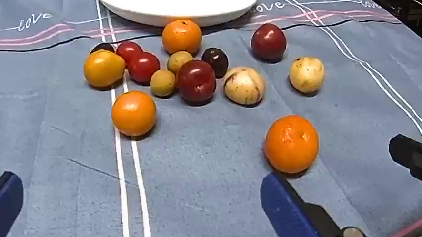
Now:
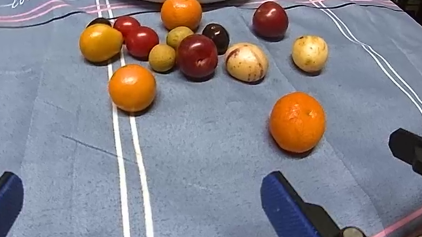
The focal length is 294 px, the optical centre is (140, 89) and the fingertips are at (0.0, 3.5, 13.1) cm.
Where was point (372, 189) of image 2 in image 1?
[365, 206]
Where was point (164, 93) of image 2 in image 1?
[164, 118]
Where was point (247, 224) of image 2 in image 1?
out of view
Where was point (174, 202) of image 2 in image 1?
[172, 222]
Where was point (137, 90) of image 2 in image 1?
[138, 115]
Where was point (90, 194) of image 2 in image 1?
[93, 215]
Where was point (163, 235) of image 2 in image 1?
out of view
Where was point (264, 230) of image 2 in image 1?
out of view
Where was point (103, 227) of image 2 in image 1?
out of view
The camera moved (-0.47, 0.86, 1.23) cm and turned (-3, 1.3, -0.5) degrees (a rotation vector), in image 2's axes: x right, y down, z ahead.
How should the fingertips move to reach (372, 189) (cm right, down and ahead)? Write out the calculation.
Match in image 1: (365, 206)
Lens distortion: too large to triangulate
Depth ≈ 15.6 cm
Right of the camera ≈ 17.0 cm
Down from the camera ≈ 7.3 cm
Offset = (right, down, depth) − fingertips = (17.0, 7.3, 15.6) − (0.0, 3.5, 13.1) = (17.0, 3.8, 2.5) cm
Would the fingertips close on that exact spot? no
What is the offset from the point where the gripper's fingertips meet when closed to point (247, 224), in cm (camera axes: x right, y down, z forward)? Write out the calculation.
Match in image 1: out of view, so can't triangulate
Depth ≈ 15.2 cm
Right of the camera ≈ 6.3 cm
Down from the camera ≈ 8.0 cm
Offset = (right, down, depth) − fingertips = (6.3, 8.0, 15.2) − (0.0, 3.5, 13.1) = (6.3, 4.5, 2.1) cm
Would the fingertips close on that exact spot? no
